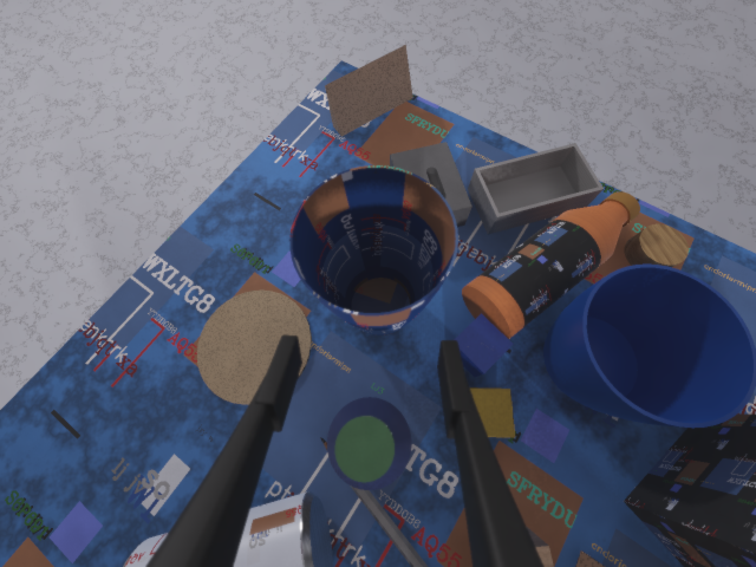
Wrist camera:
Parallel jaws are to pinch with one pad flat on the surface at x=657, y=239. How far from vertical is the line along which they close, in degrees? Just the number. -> 0
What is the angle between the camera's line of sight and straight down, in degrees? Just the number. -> 20
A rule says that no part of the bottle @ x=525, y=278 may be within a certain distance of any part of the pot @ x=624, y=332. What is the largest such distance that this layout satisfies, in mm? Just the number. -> 9
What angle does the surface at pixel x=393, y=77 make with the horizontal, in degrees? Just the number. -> 71
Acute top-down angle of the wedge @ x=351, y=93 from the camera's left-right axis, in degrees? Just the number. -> 34
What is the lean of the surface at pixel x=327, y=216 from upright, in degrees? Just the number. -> 6
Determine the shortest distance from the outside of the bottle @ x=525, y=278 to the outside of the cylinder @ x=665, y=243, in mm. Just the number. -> 13
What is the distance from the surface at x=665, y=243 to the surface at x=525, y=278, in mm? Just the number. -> 155
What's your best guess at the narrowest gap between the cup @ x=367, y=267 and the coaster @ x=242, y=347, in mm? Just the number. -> 39
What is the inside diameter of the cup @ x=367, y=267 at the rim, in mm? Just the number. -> 91
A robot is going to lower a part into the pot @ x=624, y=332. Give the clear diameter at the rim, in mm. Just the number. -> 97
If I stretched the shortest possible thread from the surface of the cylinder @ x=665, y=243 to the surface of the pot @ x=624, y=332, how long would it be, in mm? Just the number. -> 59
